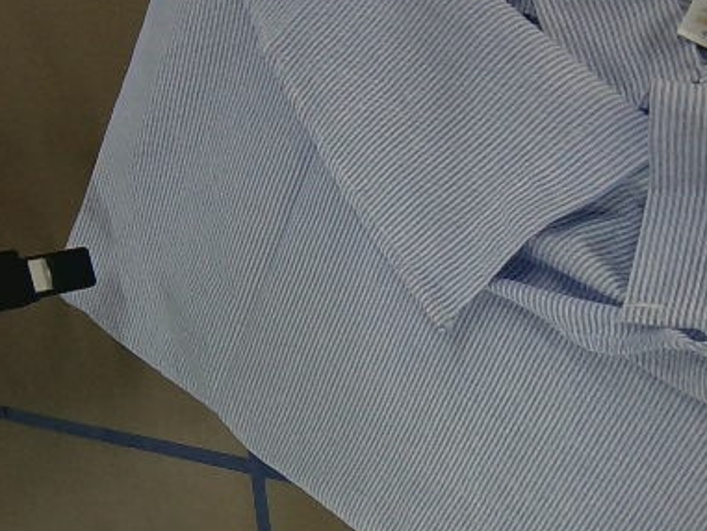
the point at <646, 140> z distance from camera: 0.319 metres
the point at <346, 470> depth: 0.434 metres
farther of the point at <696, 260> and the point at <346, 13>: the point at <346, 13>
3D dist the point at <346, 470> to the point at <416, 262>: 0.124 metres
range the point at <323, 372> to the point at <412, 78>: 0.153 metres
the point at <646, 140> to the point at <346, 13> straight line: 0.142 metres
